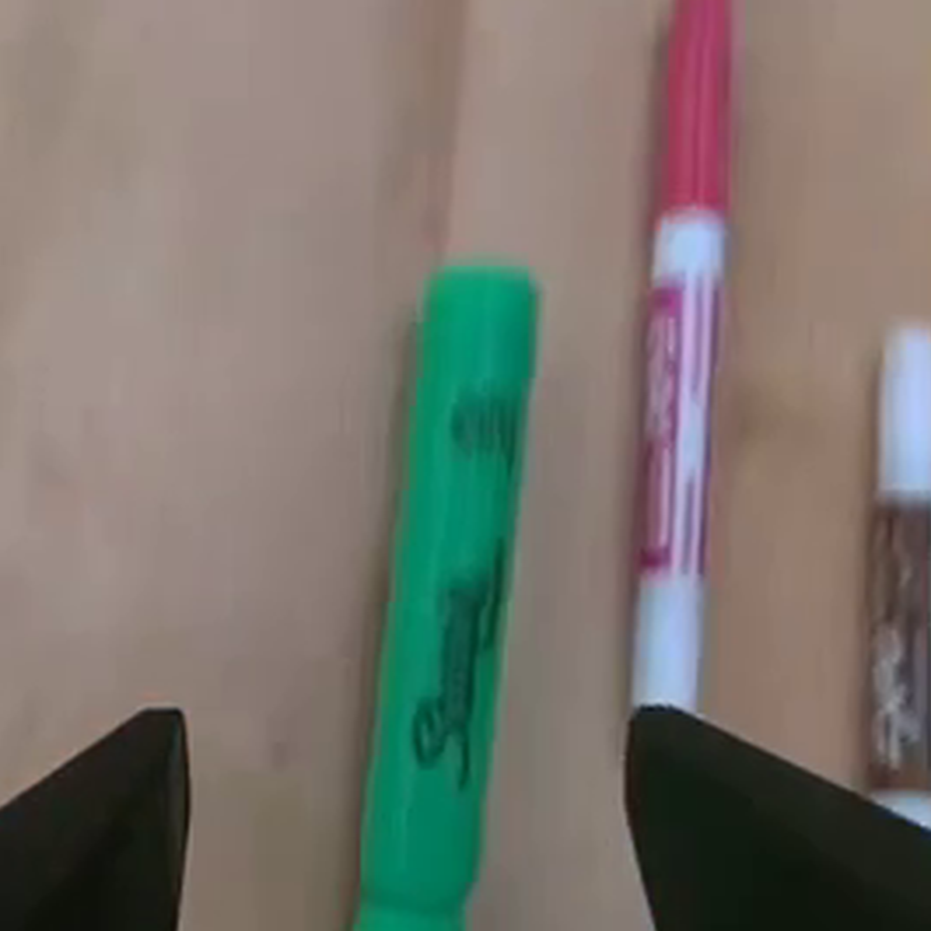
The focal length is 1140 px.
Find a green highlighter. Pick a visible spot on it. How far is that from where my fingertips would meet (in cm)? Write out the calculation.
Where the fingertips would meet: pixel (418, 768), depth ≈ 11.0 cm
Green highlighter: pixel (435, 719), depth ≈ 15.6 cm
Forward = object depth − fingertip depth = 15.6 − 11.0 = 4.6 cm
Right of the fingertips ≈ 0.7 cm
Down from the fingertips ≈ 0.1 cm
Total distance = √(forward² + right² + down²) = √(4.6² + 0.7² + 0.1²) = 4.7 cm
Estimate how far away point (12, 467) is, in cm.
16.6
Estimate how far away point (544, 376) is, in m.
0.185
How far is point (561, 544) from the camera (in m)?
0.181
